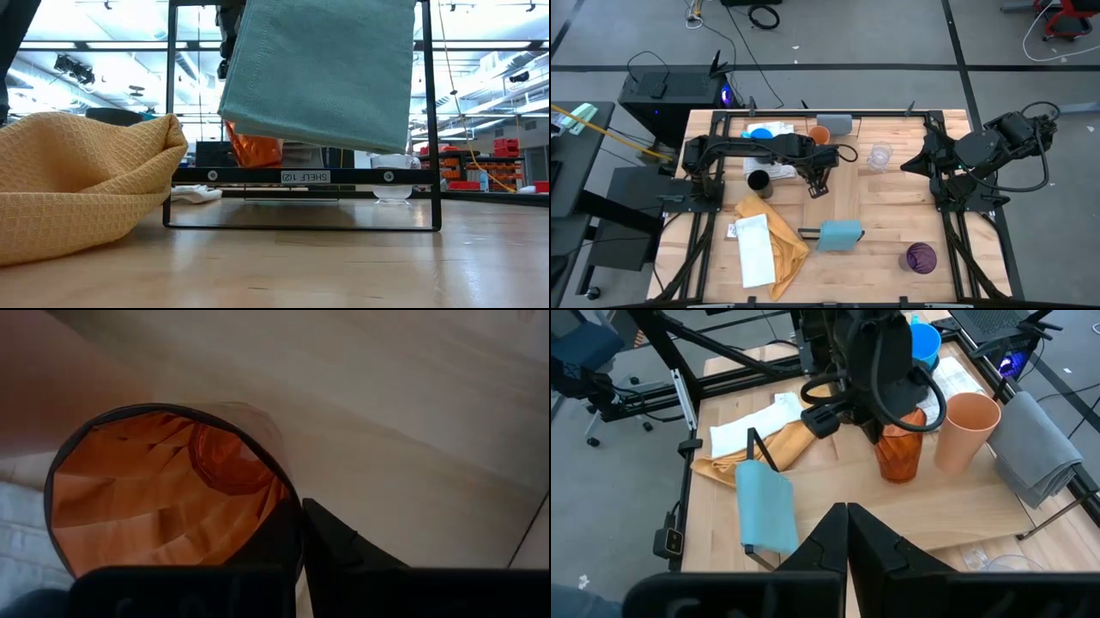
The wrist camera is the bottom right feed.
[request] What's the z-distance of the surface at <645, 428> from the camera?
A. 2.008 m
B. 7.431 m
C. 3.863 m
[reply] A
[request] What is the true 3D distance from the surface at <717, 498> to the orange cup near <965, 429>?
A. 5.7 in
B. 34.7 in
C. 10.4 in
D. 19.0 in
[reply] D
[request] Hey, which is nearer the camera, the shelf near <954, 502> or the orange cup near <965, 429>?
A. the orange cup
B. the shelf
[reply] A
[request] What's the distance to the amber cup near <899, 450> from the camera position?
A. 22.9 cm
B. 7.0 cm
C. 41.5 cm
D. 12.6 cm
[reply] C
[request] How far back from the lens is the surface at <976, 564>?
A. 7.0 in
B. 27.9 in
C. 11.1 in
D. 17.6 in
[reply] D
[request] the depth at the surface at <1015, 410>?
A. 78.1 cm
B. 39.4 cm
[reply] B
